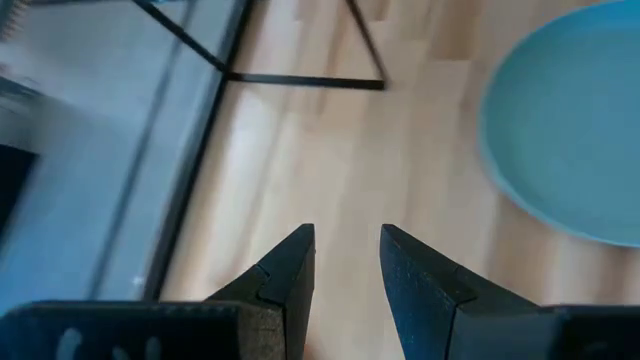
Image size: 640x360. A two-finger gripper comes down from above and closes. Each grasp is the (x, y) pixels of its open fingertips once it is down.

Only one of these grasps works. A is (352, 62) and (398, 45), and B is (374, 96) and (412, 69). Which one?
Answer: A

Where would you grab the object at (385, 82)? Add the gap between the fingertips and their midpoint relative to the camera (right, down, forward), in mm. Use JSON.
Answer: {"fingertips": [[361, 63], [388, 47]], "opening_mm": 28, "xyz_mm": [49, -118, 299]}

